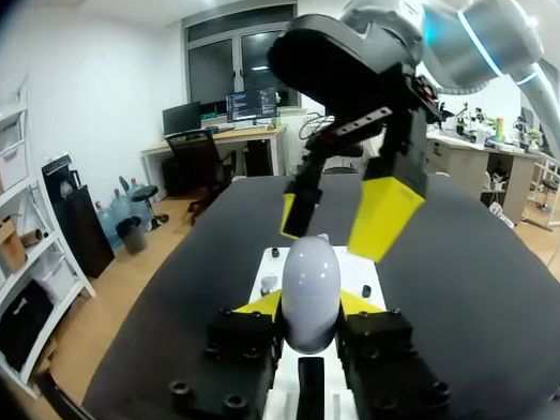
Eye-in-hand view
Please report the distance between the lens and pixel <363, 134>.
approx. 16.2 centimeters
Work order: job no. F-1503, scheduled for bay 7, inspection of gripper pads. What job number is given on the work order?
F-1503
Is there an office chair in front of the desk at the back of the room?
Yes, a dark office chair stands in front of the desk.
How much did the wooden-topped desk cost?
The photo can't tell us its price.
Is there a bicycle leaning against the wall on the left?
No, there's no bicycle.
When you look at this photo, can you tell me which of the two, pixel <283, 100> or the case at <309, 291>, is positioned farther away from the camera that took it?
pixel <283, 100>
